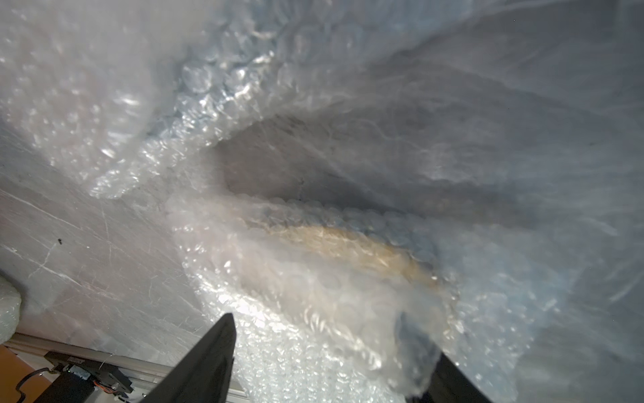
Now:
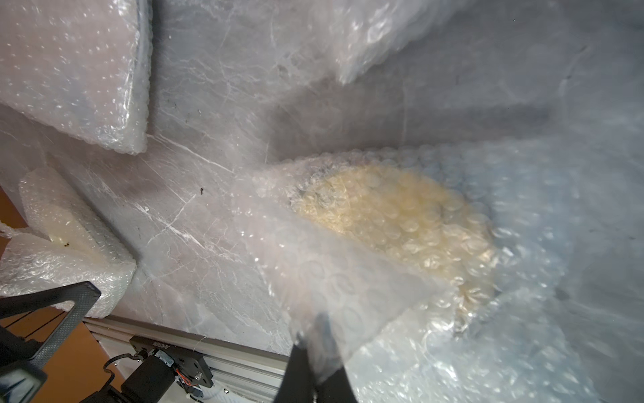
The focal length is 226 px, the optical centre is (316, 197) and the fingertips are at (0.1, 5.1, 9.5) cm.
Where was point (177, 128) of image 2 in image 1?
[14, 185]
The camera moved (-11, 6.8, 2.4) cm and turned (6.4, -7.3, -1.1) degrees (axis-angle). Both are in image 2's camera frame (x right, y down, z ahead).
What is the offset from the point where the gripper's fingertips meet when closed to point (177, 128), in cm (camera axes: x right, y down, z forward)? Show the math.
Match in image 1: (14, 185)
Lens distortion: small
Corrected for the turn = (14, 185) rotated by (-6.4, 7.3, 1.1) degrees = (83, 205)
Shift in x = 83 - 177 = -94 px
Pixels from centre = 83 - 316 = -233 px
Depth = (focal length × move right - pixels from centre × move ahead) / shift = (226 × (-11) - (-233) × 2.4) / (-94) = (-2486 - (-559.2)) / (-94) = -1926.8 / (-94) = 20.5 cm
Right of the camera ≈ -12.5 cm
Down from the camera ≈ -5.9 cm
From the fingertips = (right, down, depth) - fingertips = (-12.5, -5.9, 20.5) - (0.1, 5.1, 9.5) = (-12.6, -11.0, 11.0) cm
Between the fingers? no
